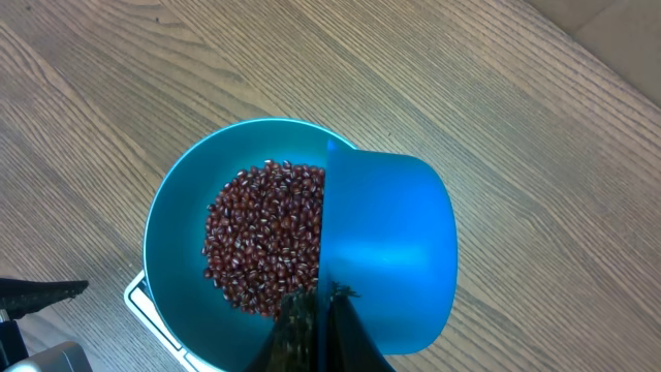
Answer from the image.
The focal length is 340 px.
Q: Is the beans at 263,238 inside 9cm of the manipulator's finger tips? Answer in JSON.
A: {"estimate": false}
